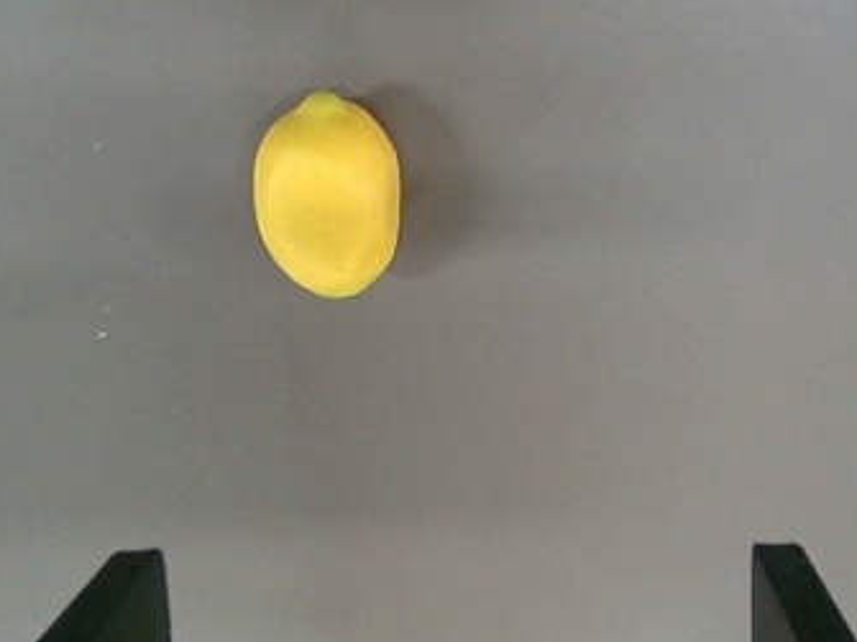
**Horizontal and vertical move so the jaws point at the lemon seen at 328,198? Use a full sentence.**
Pointing the fingers straight at the lemon seen at 328,198 calls for a shift of 0.069 m to the left and 0.032 m up.

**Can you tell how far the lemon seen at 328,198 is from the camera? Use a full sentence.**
Seen from the camera, the lemon seen at 328,198 lies at a depth of 0.415 m.

